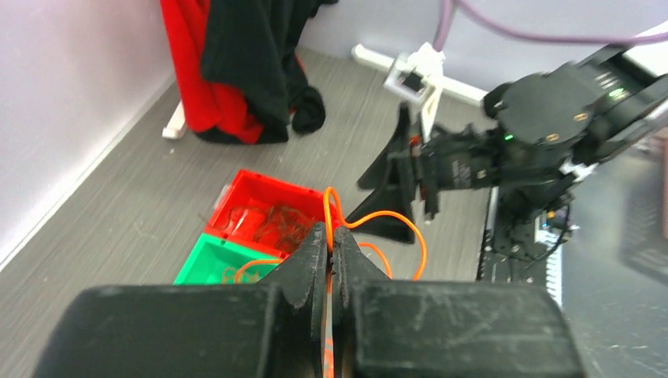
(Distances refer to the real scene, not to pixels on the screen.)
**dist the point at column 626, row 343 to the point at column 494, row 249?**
22.5 centimetres

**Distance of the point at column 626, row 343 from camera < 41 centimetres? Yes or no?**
no

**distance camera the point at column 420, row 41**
75.1 centimetres

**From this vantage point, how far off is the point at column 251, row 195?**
58.5 centimetres

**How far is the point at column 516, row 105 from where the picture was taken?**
24.0 centimetres

